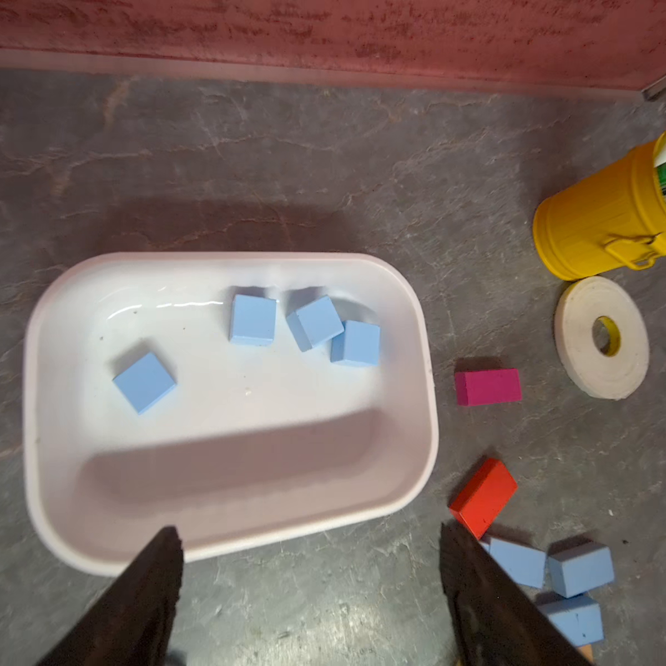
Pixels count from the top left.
the blue cube at <144, 382> distance from viewpoint (cm)	25.2
gripper lateral delta to the blue cube at <144, 382> (cm; count right as positive)	-11.3
